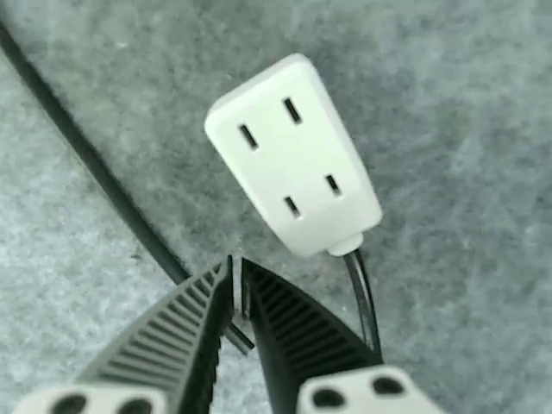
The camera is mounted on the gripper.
**Question:** Please report the distance between the lens and the socket block. Reply in plain English.
**Answer:** 9.8 centimetres, roughly.

**Question:** Find the real distance, not the image one, between the point at column 137, row 343 and the point at column 81, row 355. Reply in plain English.
**Answer:** My estimate is 7.6 centimetres.

